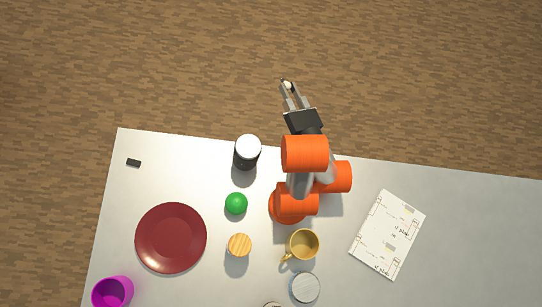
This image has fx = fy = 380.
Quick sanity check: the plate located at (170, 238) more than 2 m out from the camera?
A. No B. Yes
A. No
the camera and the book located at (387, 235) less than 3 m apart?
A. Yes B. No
A. Yes
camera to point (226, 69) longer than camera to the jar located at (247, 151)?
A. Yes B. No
A. Yes
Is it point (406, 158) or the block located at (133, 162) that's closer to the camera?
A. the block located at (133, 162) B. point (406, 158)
A. the block located at (133, 162)
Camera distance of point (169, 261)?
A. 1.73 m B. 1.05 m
B. 1.05 m
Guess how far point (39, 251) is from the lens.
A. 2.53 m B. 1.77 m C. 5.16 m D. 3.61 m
B. 1.77 m
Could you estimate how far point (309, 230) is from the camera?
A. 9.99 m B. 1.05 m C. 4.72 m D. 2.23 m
B. 1.05 m
